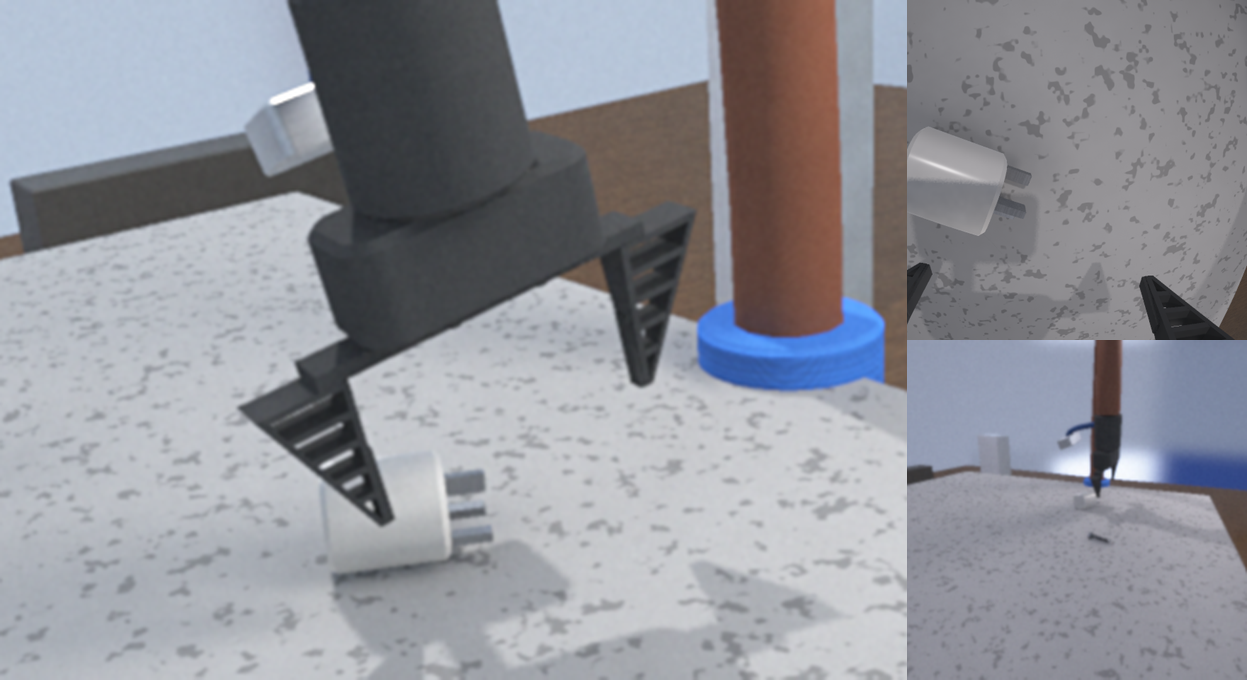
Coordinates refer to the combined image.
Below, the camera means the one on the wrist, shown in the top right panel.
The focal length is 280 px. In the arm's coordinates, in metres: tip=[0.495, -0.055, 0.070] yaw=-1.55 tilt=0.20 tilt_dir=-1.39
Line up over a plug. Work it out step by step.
Plug: pixel (956, 182)
Spot straight below the gripper: (1024, 227)
Error right in the picture ≈ -0.032 m
Error up in the picture ≈ 0.048 m
Picture right, in the arm's axes = (cos(yaw), sin(yaw)) = (cos(-1.55), sin(-1.55)) = (0.021, -1.000)
Picture up, in the arm's axes = (-sin(yaw), cos(yaw)) = (1.000, 0.021)
Move = error right * picture right + error up * picture up = -0.032 * (0.021, -1.000) + 0.048 * (1.000, 0.021) = (0.047, 0.033) m
Goal = tip + move = (0.495, -0.055) + (0.047, 0.033) = (0.542, -0.022) m
Length of the move = sqrt(0.047^2 + 0.033^2) = 0.057 m
Lined up already (within 0.02 m)? 0.057 >= 0.02, so no
